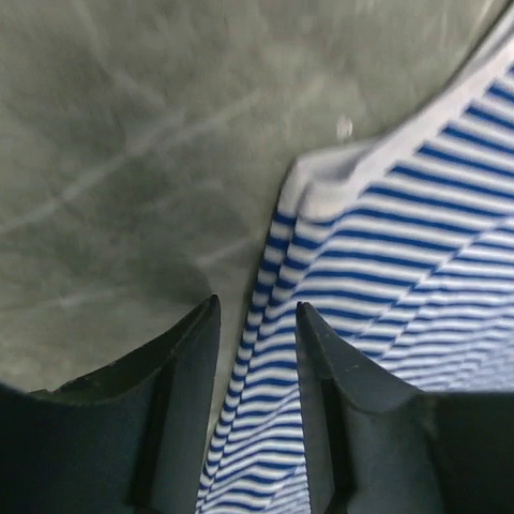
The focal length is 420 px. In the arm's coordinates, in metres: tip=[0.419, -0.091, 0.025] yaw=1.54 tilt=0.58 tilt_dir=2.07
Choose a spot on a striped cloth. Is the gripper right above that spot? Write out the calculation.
Striped cloth: pixel (431, 240)
Spot straight below the gripper: (242, 290)
Gap right in the image ~ 0.091 m
Gap up in the image ~ -0.001 m
Image right, in the arm's axes = (cos(yaw), sin(yaw)) = (cos(1.54), sin(1.54)) = (0.031, 1.000)
Image up, in the arm's axes = (-sin(yaw), cos(yaw)) = (-1.000, 0.031)
Move = gap right * image right + gap up * image up = 0.091 * (0.031, 1.000) + (-0.001) * (-1.000, 0.031) = (0.004, 0.091) m
New position = tip + move = (0.419, -0.091) + (0.004, 0.091) = (0.423, 0.000) m
Length of the move = sqrt(0.004**2 + 0.091**2) = 0.091 m
Lined up (within 0.02 m)? 0.091 >= 0.02, so no
